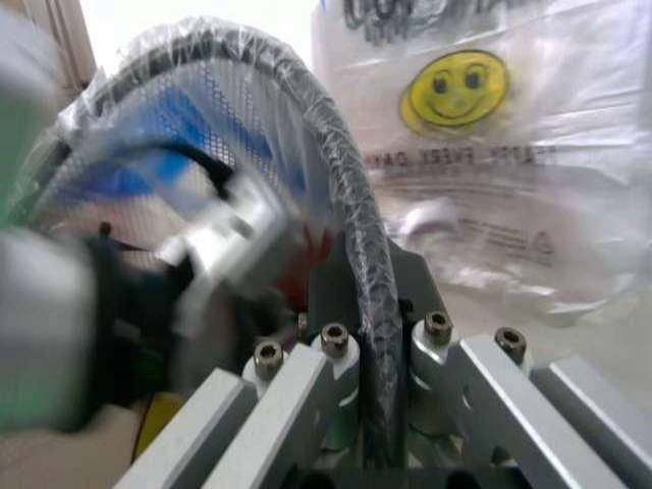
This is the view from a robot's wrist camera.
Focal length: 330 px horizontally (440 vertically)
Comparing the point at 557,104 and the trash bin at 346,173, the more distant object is the point at 557,104.
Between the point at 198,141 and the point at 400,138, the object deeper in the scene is the point at 400,138.
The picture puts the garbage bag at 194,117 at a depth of sixteen centimetres.
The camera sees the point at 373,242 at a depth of ten centimetres.
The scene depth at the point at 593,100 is twenty-eight centimetres.
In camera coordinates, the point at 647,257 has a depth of twenty-seven centimetres.
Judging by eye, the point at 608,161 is twenty-eight centimetres from the camera.
